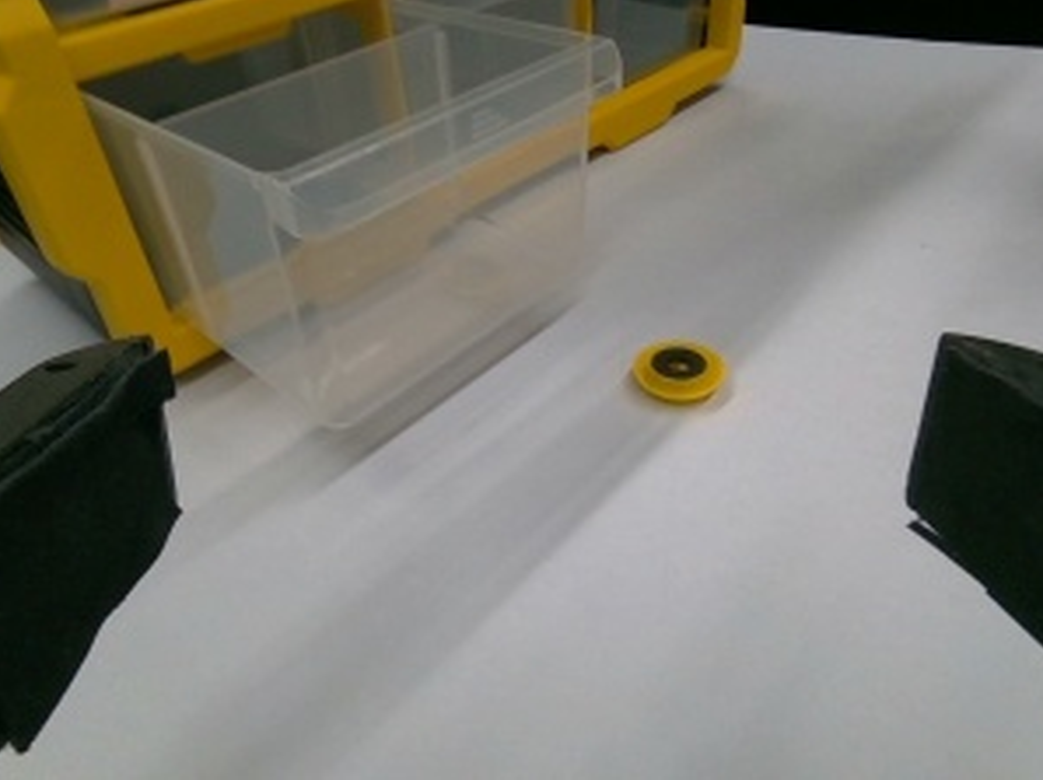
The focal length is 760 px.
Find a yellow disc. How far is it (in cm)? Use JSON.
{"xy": [680, 369], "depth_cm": 25.1}
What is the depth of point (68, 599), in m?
0.065
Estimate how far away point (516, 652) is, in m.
0.179
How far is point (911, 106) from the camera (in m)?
0.433
